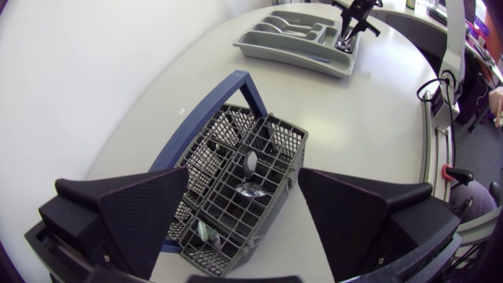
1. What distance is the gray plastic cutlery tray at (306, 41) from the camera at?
44.2 cm.
